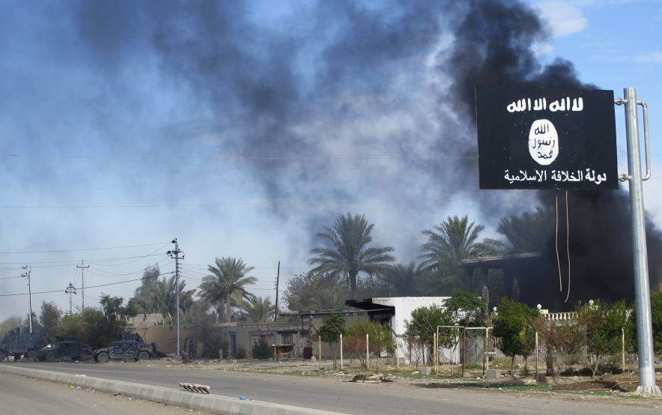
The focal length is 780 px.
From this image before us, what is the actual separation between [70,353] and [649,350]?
160ft

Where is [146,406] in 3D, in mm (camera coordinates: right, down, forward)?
(-4134, 4453, 17289)

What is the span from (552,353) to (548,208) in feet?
93.8

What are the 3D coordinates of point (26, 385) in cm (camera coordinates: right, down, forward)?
(-1073, 627, 2716)

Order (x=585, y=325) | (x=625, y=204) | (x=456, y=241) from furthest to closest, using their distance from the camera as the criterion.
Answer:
(x=456, y=241), (x=625, y=204), (x=585, y=325)

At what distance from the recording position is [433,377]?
28.5 m

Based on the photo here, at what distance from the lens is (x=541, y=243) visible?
53785 millimetres

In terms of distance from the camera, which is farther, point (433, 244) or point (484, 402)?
point (433, 244)

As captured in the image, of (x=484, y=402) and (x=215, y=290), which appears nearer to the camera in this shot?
(x=484, y=402)

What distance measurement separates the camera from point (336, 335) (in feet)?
122

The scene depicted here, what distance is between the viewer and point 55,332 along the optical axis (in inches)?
2985

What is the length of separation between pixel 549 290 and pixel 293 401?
127 ft

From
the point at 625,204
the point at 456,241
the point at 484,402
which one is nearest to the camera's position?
the point at 484,402

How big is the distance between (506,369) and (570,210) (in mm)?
21537

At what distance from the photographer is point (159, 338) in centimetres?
6920

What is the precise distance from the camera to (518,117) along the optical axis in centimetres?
1979

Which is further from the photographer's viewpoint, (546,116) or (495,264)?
(495,264)

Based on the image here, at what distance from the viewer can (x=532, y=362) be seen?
109 ft

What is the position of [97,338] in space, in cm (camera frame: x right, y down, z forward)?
(-2148, 1203, 7107)

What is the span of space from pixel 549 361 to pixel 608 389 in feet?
11.2

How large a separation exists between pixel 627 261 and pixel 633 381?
29636 mm

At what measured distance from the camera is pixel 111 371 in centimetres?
3880

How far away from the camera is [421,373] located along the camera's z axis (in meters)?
30.0
